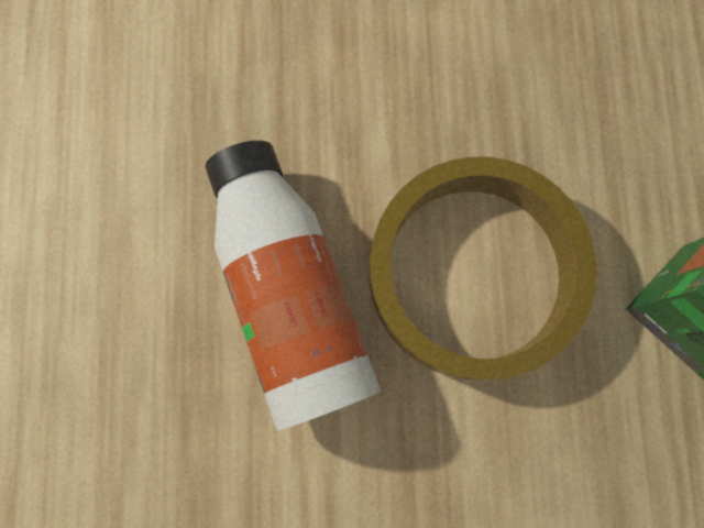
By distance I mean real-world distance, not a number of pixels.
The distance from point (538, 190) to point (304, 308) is 11 centimeters.
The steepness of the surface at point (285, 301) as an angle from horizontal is 2 degrees.
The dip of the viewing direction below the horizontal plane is 80 degrees.
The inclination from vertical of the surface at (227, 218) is 46 degrees.
